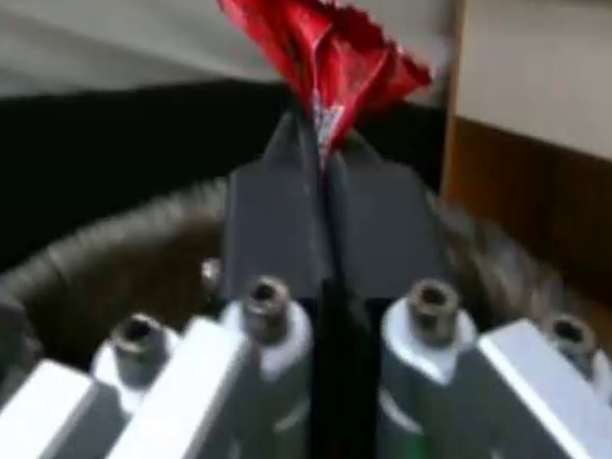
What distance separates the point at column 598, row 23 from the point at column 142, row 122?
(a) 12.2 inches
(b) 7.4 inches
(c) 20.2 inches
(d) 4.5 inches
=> c
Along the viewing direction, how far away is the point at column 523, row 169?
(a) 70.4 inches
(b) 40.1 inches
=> b
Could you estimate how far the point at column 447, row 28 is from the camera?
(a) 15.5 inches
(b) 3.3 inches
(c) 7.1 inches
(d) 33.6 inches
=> d
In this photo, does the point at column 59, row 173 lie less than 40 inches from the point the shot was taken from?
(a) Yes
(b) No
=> a
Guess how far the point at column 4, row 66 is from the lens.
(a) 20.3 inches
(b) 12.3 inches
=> a
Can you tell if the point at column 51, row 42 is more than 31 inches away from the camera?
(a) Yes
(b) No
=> b
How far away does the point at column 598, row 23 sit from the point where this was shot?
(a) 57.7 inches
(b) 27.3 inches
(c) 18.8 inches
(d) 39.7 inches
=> b
